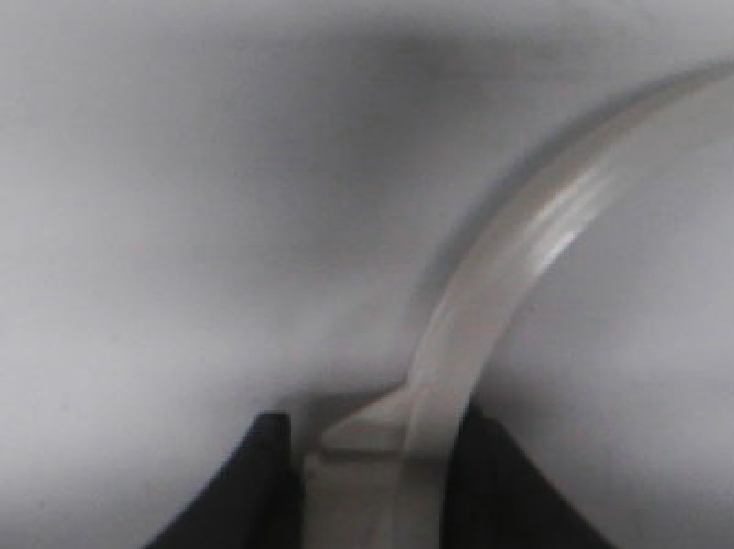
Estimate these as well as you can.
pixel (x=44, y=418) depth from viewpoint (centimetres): 12.5
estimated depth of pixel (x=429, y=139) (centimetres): 12.4
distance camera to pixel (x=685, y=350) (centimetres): 13.1
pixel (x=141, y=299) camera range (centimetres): 12.4
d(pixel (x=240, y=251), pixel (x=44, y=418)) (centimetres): 3.5
